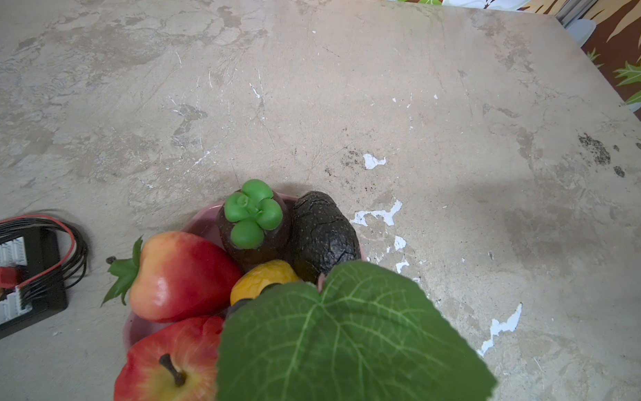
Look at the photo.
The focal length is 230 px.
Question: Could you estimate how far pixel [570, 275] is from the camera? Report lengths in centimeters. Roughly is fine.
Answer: 27 centimeters

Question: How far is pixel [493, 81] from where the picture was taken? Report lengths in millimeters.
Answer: 394 millimeters

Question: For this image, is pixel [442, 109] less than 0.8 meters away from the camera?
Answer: yes

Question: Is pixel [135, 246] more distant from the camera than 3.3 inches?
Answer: yes

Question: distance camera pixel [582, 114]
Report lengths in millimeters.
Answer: 400 millimeters

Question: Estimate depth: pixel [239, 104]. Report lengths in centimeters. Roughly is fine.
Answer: 29 centimeters

